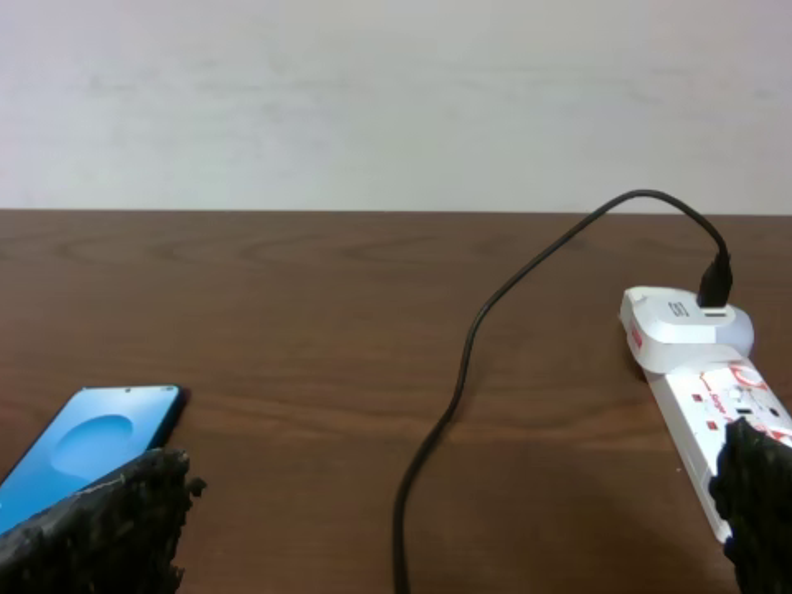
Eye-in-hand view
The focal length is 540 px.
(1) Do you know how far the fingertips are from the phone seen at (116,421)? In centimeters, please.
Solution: ~30.8 cm.
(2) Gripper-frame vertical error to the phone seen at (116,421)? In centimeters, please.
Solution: Down: 13.7 cm.
